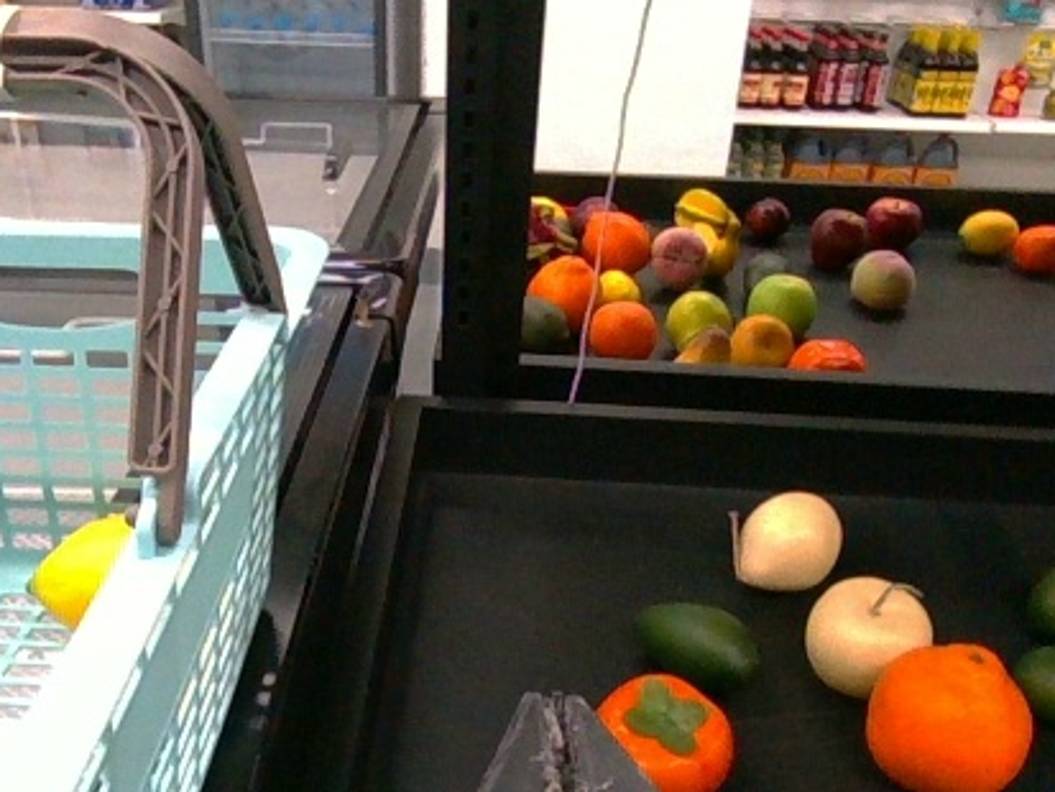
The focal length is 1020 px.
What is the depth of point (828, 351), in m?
1.085
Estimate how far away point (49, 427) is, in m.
0.510
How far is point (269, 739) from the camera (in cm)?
46.6
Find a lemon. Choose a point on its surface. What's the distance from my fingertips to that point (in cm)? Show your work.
Where the fingertips would meet: pixel (544, 729), depth ≈ 10.2 cm
Lemon: pixel (67, 578), depth ≈ 46.5 cm
Forward = object depth - fingertip depth = 46.5 - 10.2 = 36.3 cm
Right of the fingertips ≈ -18.6 cm
Down from the fingertips ≈ 0.8 cm
Total distance = √(forward² + right² + down²) = √(36.3² + (-18.6)² + 0.8²) = 40.8 cm
